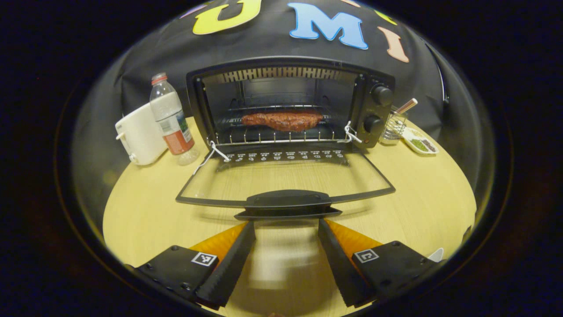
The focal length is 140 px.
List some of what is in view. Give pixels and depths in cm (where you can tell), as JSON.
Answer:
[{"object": "plastic bottle", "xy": [171, 119], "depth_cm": 19.5}, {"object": "wire holder", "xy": [394, 123]}, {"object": "black electric oven", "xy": [372, 83], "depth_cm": 16.3}, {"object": "white toaster", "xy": [138, 134]}]

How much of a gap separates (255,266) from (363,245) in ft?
0.399

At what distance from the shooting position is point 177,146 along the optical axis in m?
0.236

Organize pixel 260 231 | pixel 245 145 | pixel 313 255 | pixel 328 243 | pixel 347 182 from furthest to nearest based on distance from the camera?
1. pixel 245 145
2. pixel 347 182
3. pixel 260 231
4. pixel 313 255
5. pixel 328 243

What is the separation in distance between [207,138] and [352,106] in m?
0.273

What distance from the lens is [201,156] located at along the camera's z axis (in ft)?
0.974

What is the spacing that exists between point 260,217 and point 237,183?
0.107 metres

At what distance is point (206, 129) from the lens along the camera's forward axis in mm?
225

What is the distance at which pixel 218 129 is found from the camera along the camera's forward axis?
25.9 centimetres

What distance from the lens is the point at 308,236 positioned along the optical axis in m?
0.151

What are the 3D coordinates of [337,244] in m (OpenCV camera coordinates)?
(0.045, 0.075, 0.087)

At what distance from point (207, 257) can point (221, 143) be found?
0.790 feet

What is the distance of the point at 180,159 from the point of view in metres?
0.258

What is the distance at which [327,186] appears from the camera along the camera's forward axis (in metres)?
0.211

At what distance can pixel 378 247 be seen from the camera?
63 millimetres

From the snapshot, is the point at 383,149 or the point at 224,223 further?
the point at 383,149

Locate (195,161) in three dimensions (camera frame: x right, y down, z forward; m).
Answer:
(-0.201, 0.000, 0.284)

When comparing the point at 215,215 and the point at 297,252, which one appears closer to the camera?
the point at 297,252
